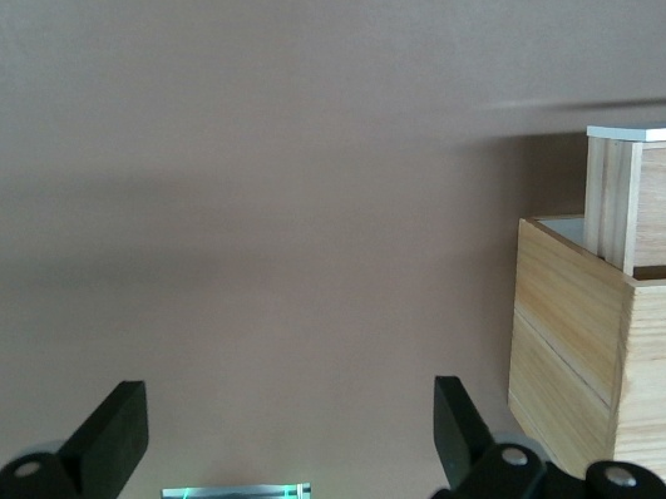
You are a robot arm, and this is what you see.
### Please report the up or down distance, in the wrist camera image, between the gripper's pointing line and the drawer at 657,198. Roughly is fine. Say it as you would aloud.
up by four centimetres

### How far must the end effector move forward until its tips are level with the drawer at 657,198? Roughly is fine. Say it as you would aloud.
twenty-eight centimetres

### For alignment with the drawer at 657,198, is a left correction of the hand required?
nope

